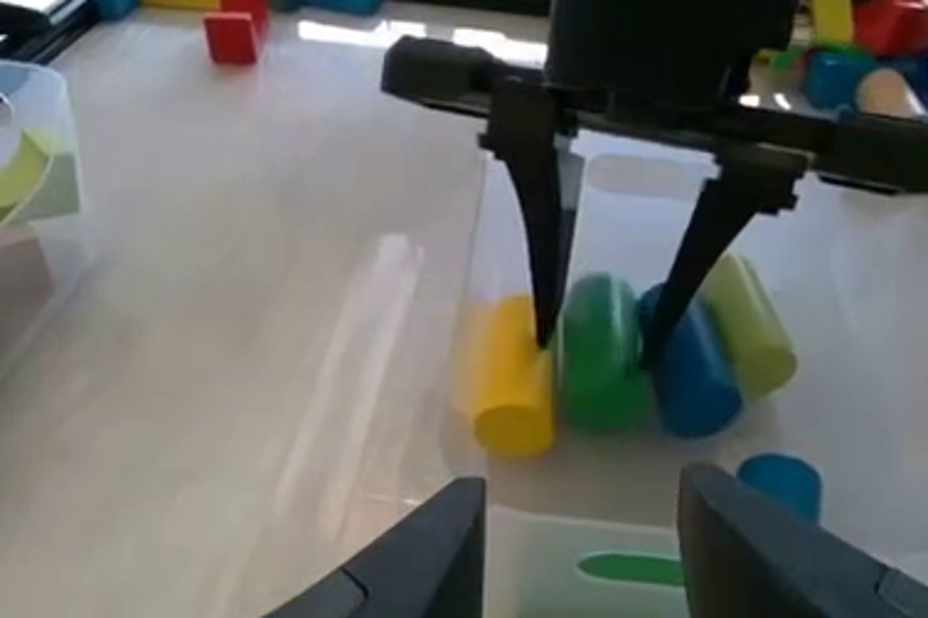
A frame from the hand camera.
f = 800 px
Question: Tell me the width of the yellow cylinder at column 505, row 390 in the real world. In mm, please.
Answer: 33 mm

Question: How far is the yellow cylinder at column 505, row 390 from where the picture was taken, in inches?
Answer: 11.2 in

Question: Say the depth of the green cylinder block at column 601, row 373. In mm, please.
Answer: 291 mm

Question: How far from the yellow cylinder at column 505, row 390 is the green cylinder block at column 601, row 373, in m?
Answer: 0.036 m

